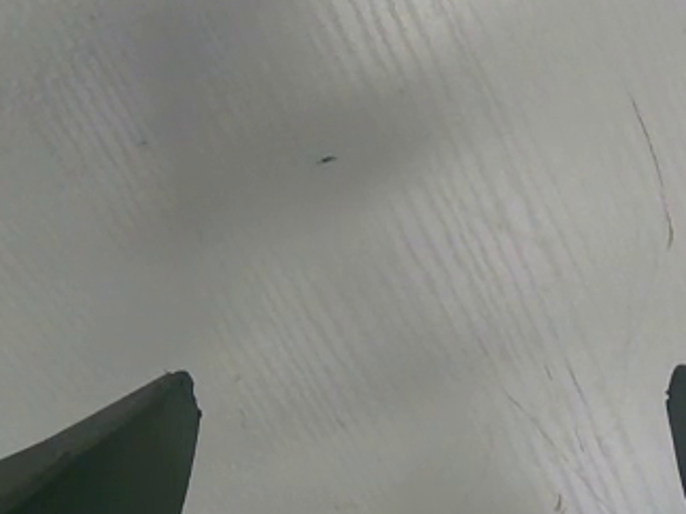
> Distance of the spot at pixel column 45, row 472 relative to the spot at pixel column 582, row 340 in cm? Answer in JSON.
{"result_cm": 19}
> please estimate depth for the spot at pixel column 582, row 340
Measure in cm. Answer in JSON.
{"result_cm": 25}
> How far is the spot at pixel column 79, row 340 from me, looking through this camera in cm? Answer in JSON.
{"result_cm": 24}
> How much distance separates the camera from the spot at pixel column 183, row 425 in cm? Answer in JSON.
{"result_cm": 15}
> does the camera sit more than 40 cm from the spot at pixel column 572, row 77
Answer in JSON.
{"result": false}
